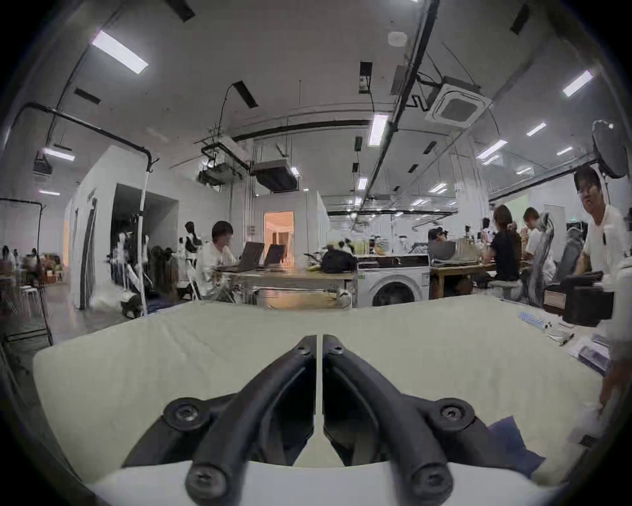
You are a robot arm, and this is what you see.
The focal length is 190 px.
Prompt: Distance, point [228, 105] to point [188, 172] (metres)? Return JSON.
Response: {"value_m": 2.5}

Prompt: Looking at this photo, what's the depth of point [190, 314] (metres)? Return JSON.
Response: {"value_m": 0.8}

Prompt: Depth reading at point [389, 309] (metres)? Return JSON.
Response: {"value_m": 0.9}

Prompt: Does point [188, 172] appear closer to the camera than point [317, 270] in this picture? Return JSON.
Response: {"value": false}

Prompt: Camera distance of point [228, 105] (metres)? Return JSON.
Response: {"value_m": 3.5}

